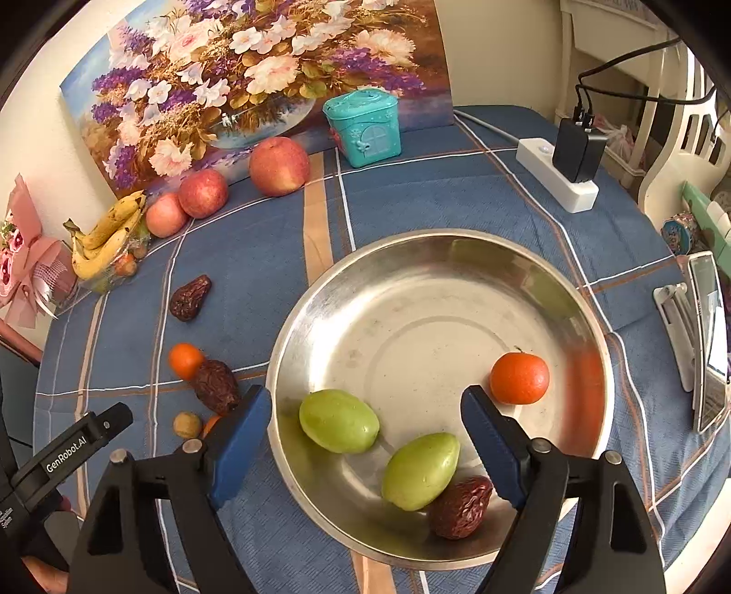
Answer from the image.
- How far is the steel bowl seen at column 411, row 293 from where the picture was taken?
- 22.2 centimeters
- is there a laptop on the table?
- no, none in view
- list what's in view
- metal basin, green and orange fruits, dark dates, peaches, bananas, teal container, power strip, flower picture, pink bouquet, blue tablecloth, gripper
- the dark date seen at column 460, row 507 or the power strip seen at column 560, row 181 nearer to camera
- The dark date
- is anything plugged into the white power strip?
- Yes, a black adapter with cables is plugged into it.
